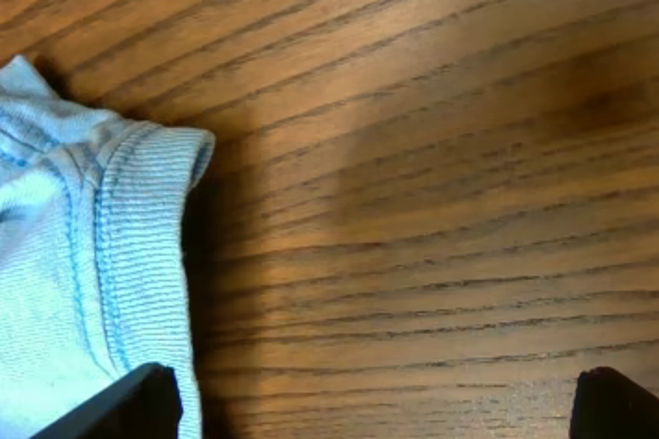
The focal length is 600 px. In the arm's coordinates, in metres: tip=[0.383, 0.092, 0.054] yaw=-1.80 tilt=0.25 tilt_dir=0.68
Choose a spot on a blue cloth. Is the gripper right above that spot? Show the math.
Blue cloth: pixel (6, 299)
Spot straight below the gripper: (423, 250)
Gap right in the picture ≈ -0.101 m
Gap up in the picture ≈ -0.011 m
Picture right, in the arm's axes = (cos(yaw), sin(yaw)) = (cos(-1.80), sin(-1.80)) = (-0.227, -0.974)
Picture up, in the arm's axes = (-sin(yaw), cos(yaw)) = (0.974, -0.227)
Move = gap right * picture right + gap up * picture up = -0.101 * (-0.227, -0.974) + (-0.011) * (0.974, -0.227) = (0.012, 0.101) m
Target = tip + move = (0.383, 0.092) + (0.012, 0.101) = (0.395, 0.193) m
Length of the move = sqrt(0.012^2 + 0.101^2) = 0.102 m
Lined up (within 0.02 m)? 0.102 >= 0.02, so no
